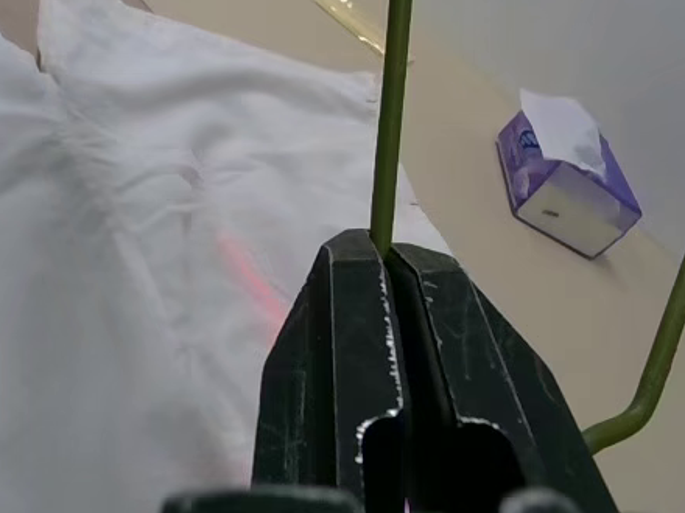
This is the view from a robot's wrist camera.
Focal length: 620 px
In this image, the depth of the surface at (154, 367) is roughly 24.2 cm.
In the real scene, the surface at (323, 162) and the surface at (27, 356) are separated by 22.9 cm, point to point.
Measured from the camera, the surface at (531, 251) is 50.1 cm away.
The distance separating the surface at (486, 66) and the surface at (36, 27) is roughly 50.2 cm.
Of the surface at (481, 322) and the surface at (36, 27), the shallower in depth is the surface at (481, 322).
